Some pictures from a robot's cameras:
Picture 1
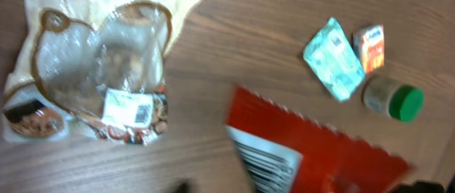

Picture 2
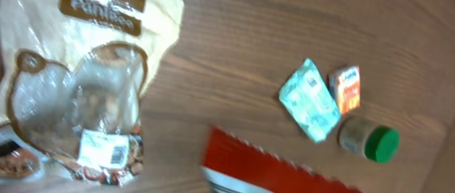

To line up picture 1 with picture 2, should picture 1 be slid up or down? Down.
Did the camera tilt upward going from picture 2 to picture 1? No.
